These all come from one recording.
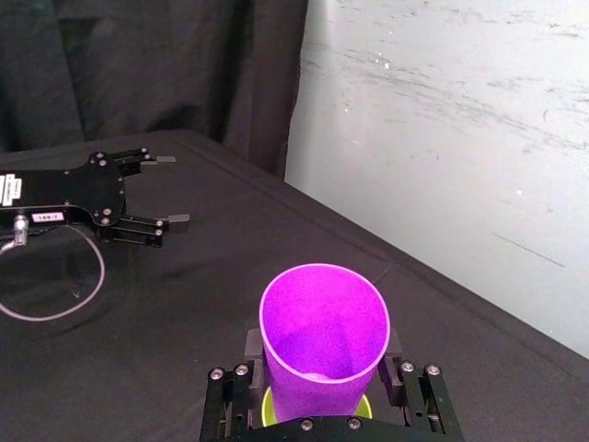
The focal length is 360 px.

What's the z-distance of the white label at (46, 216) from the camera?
Approx. 29.1 cm.
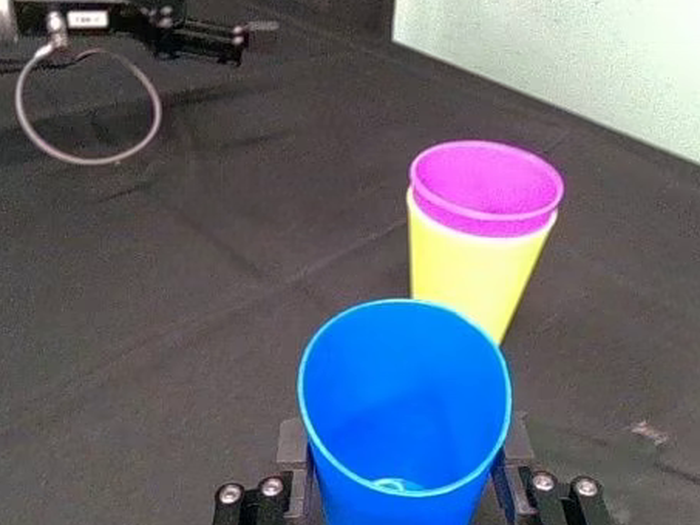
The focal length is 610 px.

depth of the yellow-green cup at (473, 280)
Approx. 25.6 cm.
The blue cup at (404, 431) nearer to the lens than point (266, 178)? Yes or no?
Yes.
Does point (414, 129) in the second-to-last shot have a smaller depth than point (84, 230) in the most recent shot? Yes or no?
No.
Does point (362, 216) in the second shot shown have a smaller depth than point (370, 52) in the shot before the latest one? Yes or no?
Yes.
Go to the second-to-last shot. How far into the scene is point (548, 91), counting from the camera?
Approx. 53.5 cm.
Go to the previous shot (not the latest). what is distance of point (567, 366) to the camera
Approx. 35.7 cm.
